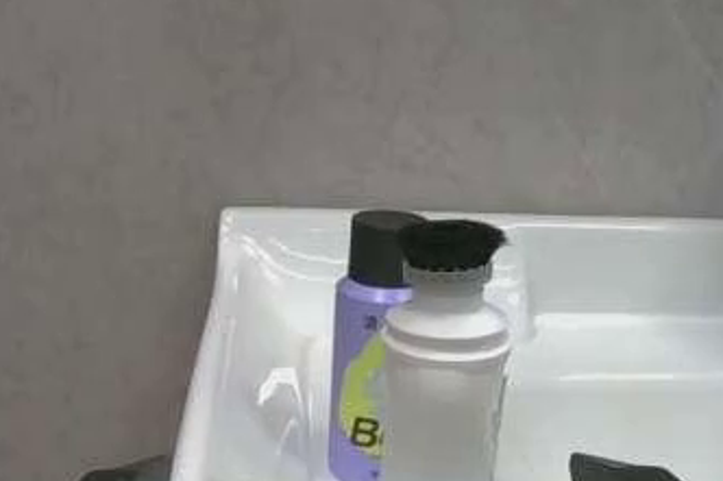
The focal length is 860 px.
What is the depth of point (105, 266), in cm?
61.7
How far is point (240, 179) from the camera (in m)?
0.60
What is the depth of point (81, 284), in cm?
62.1
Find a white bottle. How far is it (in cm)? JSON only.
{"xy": [447, 340], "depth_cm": 24.4}
